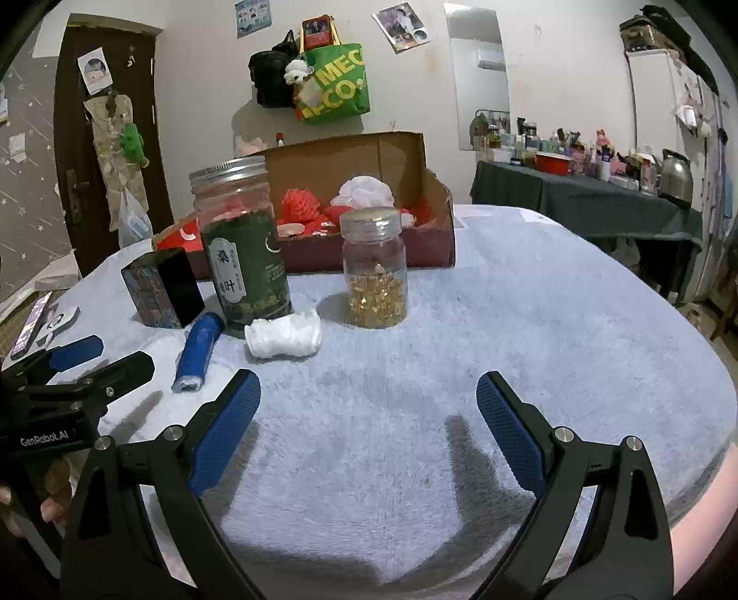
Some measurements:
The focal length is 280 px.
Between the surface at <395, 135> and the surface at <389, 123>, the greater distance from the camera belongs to the surface at <389, 123>.
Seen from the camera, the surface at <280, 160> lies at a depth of 465 millimeters.
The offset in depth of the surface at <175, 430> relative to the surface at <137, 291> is -143 millimeters.
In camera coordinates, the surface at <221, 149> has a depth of 1305 millimeters.
